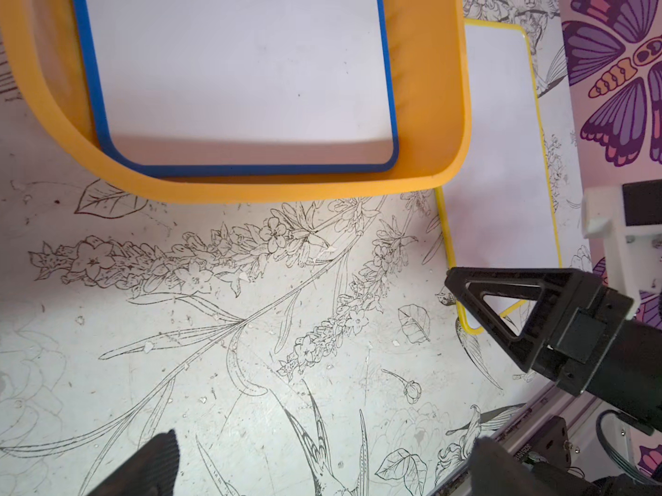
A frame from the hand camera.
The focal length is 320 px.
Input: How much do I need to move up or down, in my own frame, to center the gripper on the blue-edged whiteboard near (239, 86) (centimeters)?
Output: up by 9.8 cm
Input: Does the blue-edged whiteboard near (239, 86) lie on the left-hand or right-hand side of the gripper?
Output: left
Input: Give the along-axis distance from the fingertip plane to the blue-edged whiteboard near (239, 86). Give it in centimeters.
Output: about 17.6 cm
